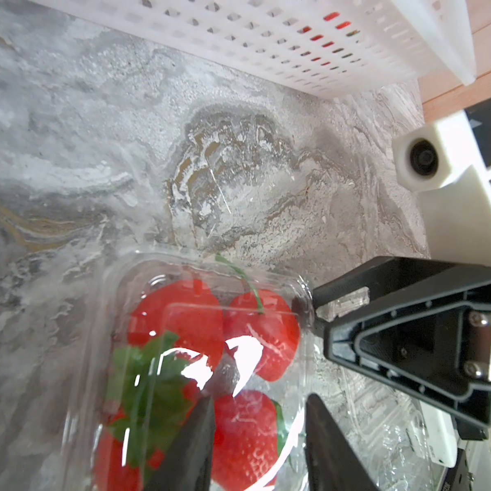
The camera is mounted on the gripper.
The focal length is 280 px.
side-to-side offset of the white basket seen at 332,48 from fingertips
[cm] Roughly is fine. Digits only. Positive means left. -4
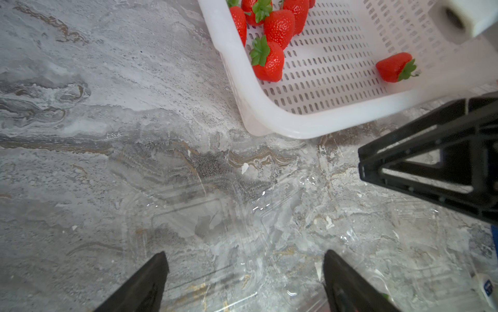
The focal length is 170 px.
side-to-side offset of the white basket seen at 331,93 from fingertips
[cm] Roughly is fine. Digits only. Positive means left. -12
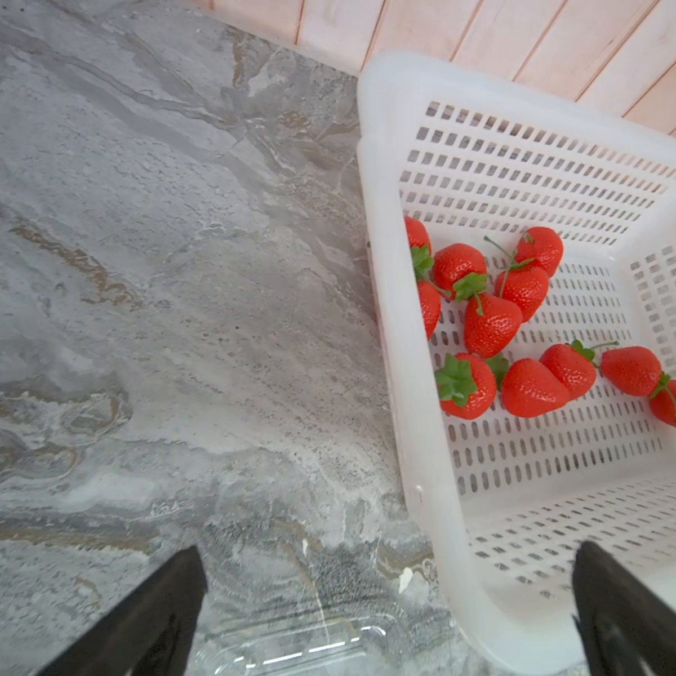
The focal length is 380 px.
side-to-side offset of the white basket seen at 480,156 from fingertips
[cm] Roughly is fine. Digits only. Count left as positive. -6
